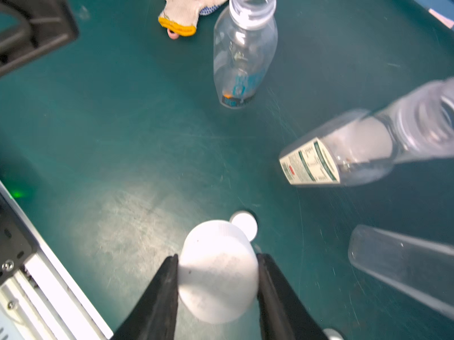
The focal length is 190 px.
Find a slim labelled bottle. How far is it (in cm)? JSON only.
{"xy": [245, 27], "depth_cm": 18.4}
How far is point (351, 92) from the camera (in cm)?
32.5
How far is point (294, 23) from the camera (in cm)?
34.4
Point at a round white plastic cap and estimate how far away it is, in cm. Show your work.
Pixel: (217, 260)
Endpoints: (178, 272), (257, 272)
Span in pixels = 257 - 178 = 79 px
Real span: about 3.4 cm
Distance = focal length * real span / span in pixels = 190 * 3.4 / 79 = 8.2 cm
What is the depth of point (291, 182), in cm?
28.9
